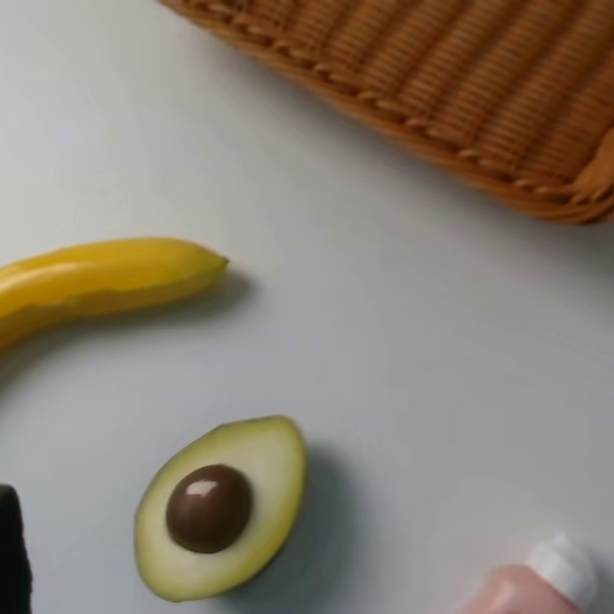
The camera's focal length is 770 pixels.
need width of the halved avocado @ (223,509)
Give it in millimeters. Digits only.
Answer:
89
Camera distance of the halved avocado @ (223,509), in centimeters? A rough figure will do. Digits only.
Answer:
32
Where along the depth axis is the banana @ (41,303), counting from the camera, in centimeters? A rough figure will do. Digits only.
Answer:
36
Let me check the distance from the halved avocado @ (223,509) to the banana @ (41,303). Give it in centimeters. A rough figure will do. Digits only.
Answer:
13
